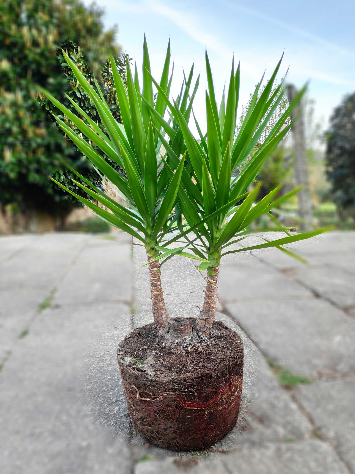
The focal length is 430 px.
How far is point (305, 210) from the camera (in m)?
1.107
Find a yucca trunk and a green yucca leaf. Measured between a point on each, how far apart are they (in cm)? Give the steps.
Yucca trunk: pixel (158, 296), depth ≈ 109.0 cm
Green yucca leaf: pixel (136, 120), depth ≈ 92.8 cm
Offset across the image ≈ 40.6 cm
Depth offset = 109.0 - 92.8 = 16.2 cm
Total distance = √(offset across the image² + depth offset²) = √(40.6² + 16.2²) = 43.7 cm
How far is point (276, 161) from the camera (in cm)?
119.4
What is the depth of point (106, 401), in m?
1.296
